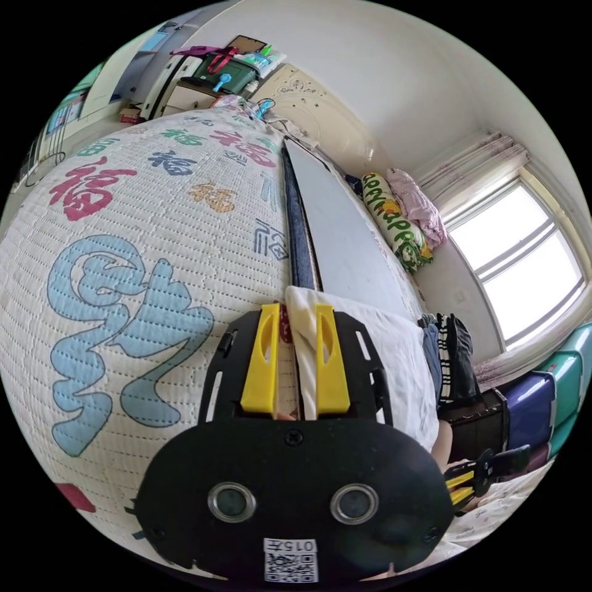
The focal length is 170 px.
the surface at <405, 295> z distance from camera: 0.878 meters.
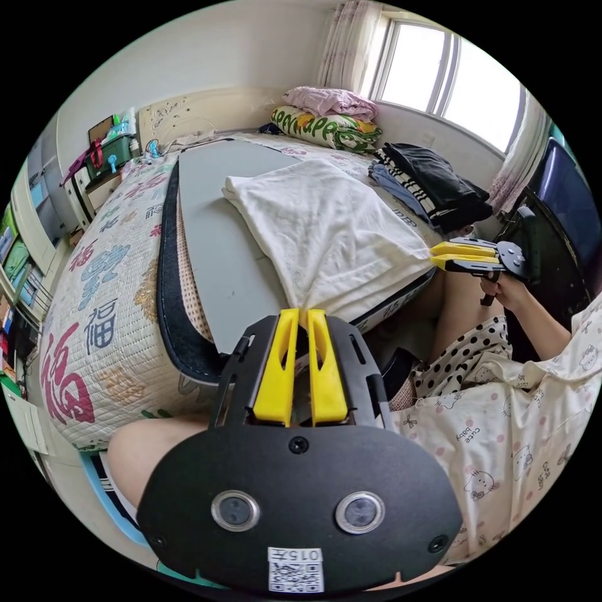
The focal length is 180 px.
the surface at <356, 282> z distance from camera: 0.255 meters.
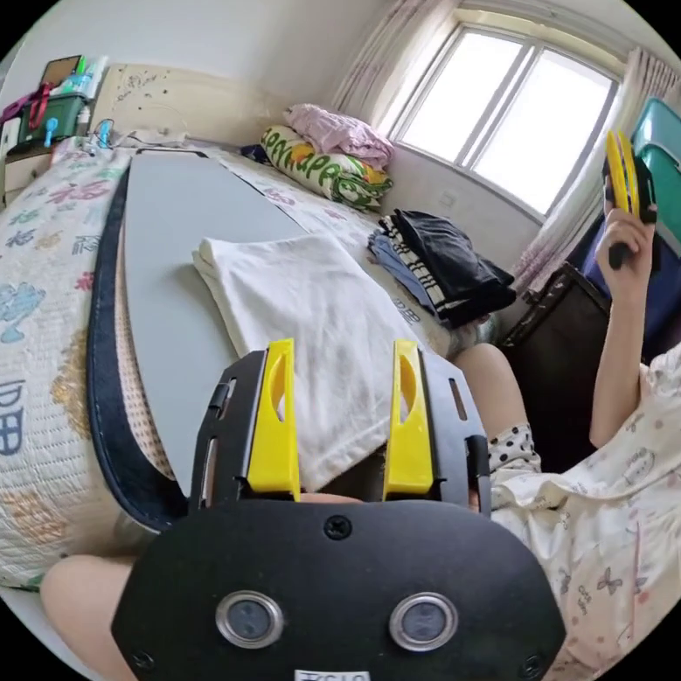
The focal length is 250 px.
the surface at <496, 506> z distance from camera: 0.306 meters.
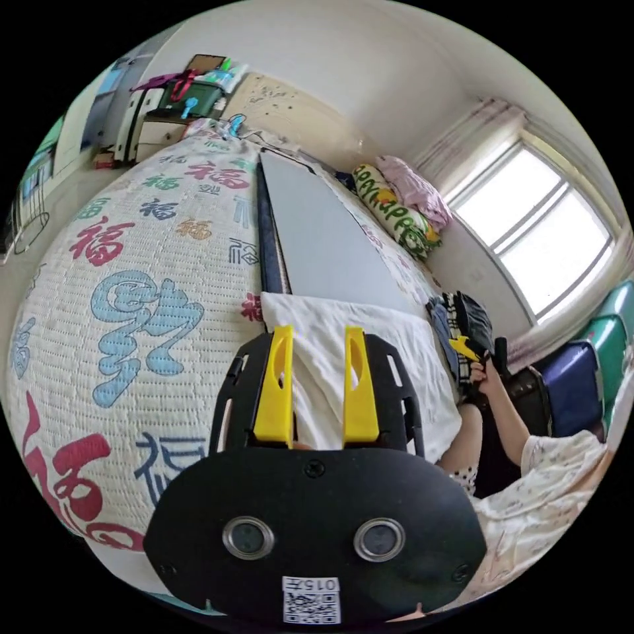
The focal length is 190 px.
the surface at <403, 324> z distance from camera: 0.470 meters.
